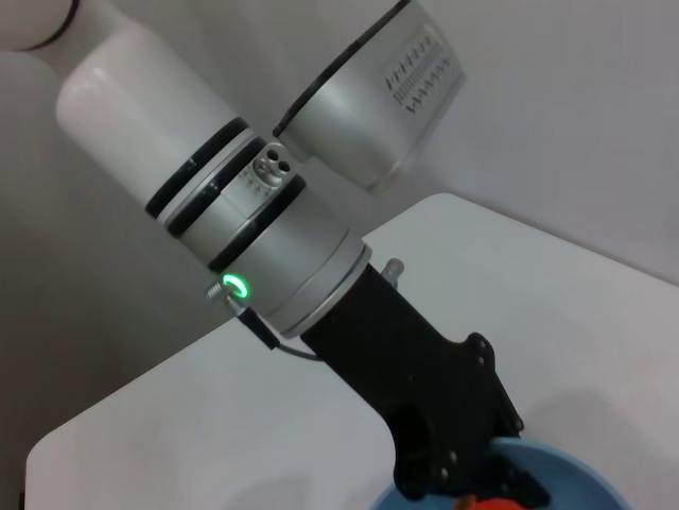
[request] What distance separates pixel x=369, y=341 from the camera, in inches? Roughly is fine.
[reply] 12
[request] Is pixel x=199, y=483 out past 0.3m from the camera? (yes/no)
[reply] Yes
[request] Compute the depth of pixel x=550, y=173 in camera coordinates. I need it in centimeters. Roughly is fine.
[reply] 61
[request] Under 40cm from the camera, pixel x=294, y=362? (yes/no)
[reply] No
